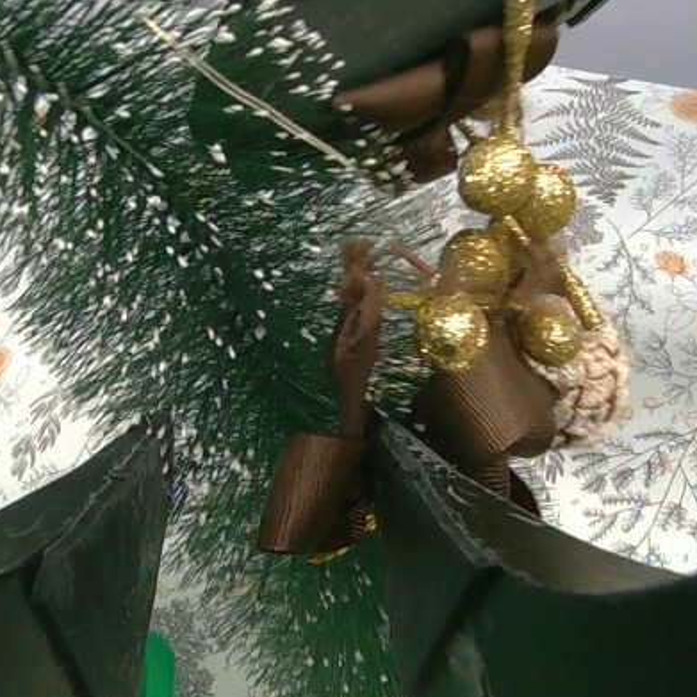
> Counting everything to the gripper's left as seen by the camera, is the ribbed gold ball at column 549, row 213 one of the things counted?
no
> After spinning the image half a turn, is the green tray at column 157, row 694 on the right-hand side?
yes
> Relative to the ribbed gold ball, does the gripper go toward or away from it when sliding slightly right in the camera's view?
toward
